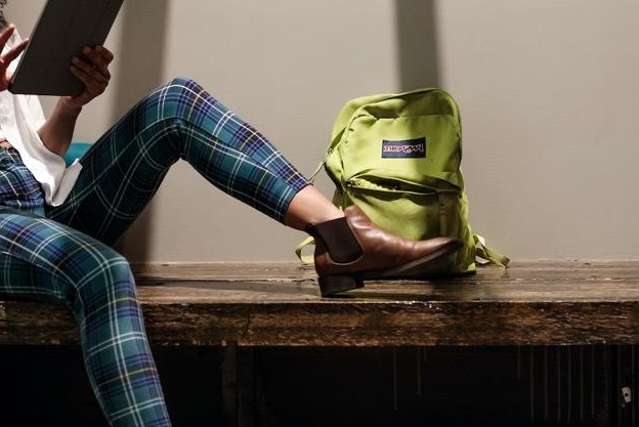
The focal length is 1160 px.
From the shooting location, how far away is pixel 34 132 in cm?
287

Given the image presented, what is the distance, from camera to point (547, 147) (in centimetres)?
312

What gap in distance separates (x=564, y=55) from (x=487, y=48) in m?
0.21

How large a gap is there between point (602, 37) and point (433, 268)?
0.89 m

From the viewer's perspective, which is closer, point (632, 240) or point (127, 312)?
point (127, 312)

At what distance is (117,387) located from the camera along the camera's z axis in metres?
2.32

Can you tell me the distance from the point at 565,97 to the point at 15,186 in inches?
57.0

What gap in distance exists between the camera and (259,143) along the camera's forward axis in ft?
8.61

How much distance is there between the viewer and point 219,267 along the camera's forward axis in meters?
3.11

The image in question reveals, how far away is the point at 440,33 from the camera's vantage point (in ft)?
10.2

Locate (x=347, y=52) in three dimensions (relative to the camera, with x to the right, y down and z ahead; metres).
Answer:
(0.08, -0.44, 3.13)

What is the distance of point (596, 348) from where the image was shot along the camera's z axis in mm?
3087

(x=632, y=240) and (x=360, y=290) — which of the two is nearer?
(x=360, y=290)

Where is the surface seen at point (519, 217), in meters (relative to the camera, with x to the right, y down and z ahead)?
(0.54, 0.01, 3.13)

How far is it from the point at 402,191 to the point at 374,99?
0.95 ft

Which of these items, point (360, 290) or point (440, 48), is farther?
point (440, 48)

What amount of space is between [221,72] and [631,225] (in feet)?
3.91

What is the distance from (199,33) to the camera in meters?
3.15

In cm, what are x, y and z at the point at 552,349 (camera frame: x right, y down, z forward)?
(62, 36, 310)

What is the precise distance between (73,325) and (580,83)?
1489 millimetres

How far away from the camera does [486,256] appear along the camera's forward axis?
3039mm
